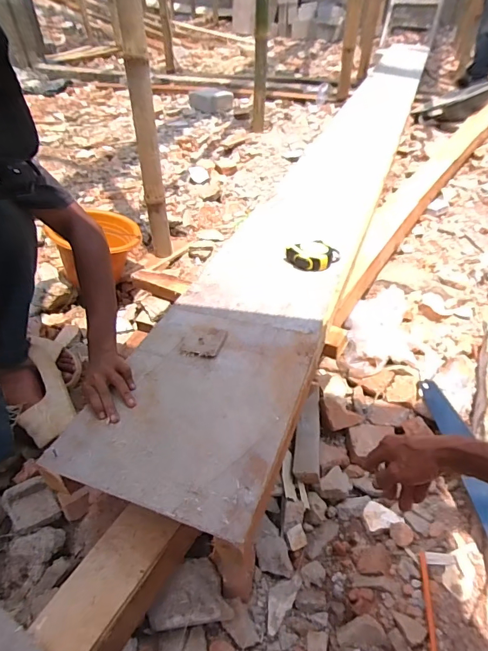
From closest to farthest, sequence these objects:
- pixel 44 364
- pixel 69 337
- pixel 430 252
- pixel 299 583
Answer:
pixel 299 583 → pixel 44 364 → pixel 69 337 → pixel 430 252

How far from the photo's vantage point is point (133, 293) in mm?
1291

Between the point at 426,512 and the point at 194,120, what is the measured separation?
2375 mm

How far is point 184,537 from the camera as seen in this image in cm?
68.6

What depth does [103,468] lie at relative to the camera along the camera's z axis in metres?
0.61

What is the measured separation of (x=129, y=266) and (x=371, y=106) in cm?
187.9

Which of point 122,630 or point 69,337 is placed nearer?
point 122,630

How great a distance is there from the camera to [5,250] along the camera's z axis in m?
0.77

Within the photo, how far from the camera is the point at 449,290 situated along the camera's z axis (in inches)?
47.33

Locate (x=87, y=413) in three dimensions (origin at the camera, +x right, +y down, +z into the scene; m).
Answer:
(-0.256, 0.144, 0.687)

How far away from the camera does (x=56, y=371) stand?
37.05 inches

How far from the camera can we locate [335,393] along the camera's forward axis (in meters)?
1.00

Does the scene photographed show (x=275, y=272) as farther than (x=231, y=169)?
No

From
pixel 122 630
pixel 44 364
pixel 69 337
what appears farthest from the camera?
pixel 69 337

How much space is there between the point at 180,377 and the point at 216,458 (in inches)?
7.22

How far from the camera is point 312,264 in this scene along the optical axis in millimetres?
976

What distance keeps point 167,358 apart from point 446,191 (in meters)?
1.46

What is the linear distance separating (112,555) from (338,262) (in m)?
0.75

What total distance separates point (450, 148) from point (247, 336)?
5.391ft

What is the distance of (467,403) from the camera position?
0.94 metres

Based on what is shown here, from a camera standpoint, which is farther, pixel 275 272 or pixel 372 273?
pixel 372 273

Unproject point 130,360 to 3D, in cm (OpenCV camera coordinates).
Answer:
(-21.0, 6.5, 77.3)

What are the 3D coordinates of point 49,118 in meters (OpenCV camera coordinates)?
(-1.106, -1.180, 2.388)
